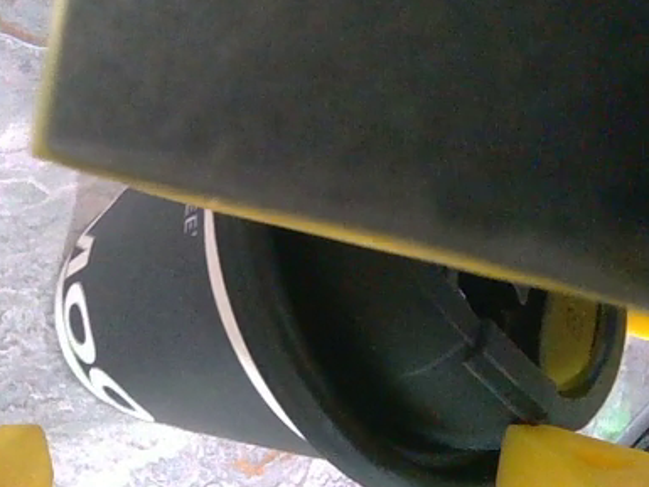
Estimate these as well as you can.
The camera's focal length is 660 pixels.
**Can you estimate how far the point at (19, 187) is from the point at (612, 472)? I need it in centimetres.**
Approximately 16.1 cm.

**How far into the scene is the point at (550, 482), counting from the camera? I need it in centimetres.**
That's 8.2 cm.

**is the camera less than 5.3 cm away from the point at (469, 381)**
No.

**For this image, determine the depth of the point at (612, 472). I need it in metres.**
The camera is 0.077 m from the point at (612, 472).

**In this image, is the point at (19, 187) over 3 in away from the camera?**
Yes.

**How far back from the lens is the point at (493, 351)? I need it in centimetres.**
About 9.4 cm.

